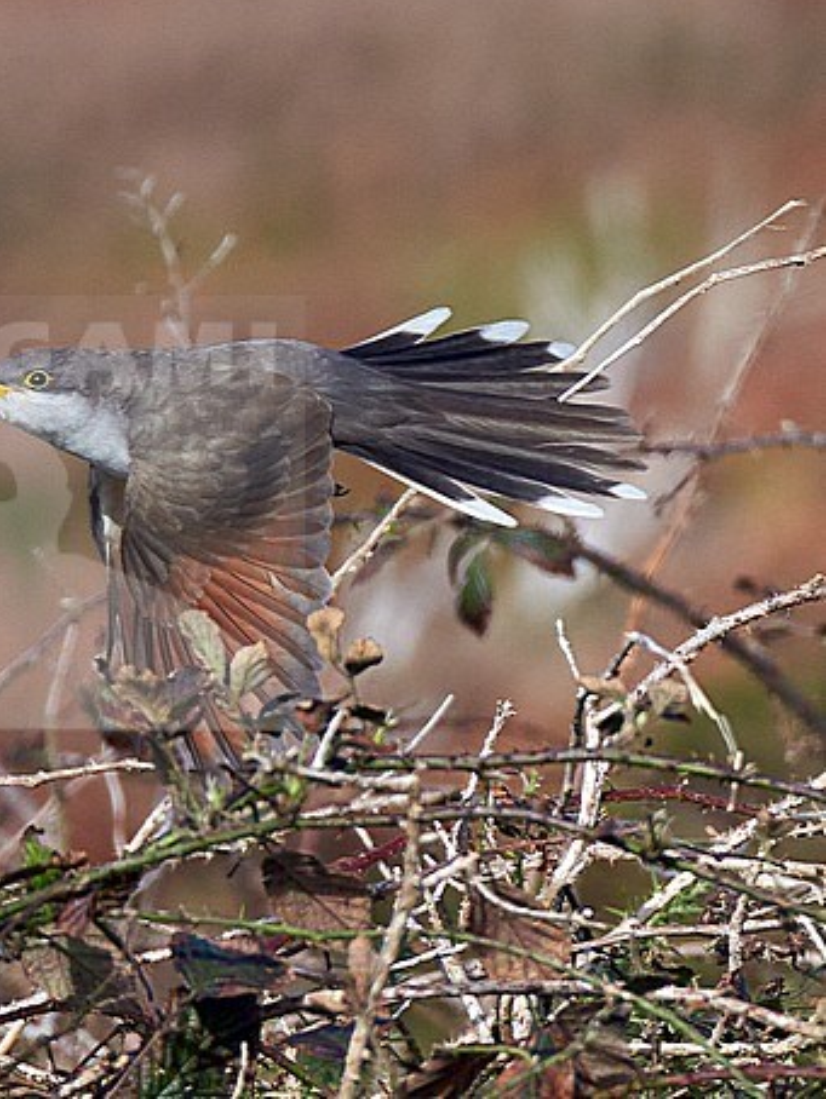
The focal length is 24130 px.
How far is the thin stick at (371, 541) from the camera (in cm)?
908.4
